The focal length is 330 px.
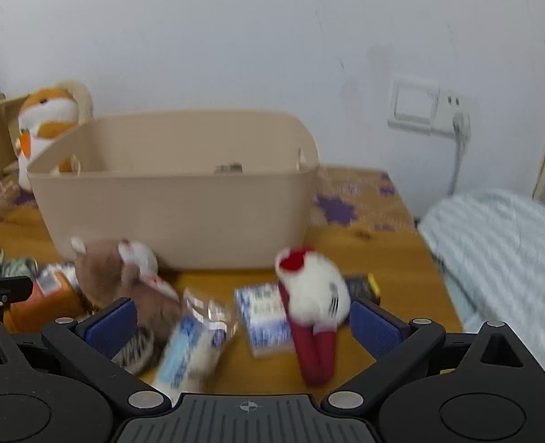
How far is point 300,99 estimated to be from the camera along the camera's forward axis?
0.541 metres

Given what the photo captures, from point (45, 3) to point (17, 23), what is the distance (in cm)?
8.3

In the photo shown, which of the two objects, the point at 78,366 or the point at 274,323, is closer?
the point at 78,366

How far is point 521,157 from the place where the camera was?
22.03 inches

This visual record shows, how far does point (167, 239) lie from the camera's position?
0.304 m

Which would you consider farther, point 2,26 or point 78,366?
point 2,26

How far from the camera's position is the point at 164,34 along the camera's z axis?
1.587 ft

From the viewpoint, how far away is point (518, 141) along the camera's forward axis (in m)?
0.542

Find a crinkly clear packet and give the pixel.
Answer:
(191, 345)

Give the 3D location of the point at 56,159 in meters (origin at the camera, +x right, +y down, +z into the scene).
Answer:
(-0.257, -0.075, 0.343)

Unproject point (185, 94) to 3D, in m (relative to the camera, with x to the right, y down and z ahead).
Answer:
(-0.147, -0.218, 0.542)

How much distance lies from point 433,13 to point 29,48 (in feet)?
2.451

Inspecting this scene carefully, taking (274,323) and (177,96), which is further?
(177,96)

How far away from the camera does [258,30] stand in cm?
48.1

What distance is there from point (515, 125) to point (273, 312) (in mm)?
607

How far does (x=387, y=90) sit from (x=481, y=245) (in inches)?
11.66

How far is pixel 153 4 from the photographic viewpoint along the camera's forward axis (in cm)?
45.5

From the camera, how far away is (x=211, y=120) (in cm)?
44.3
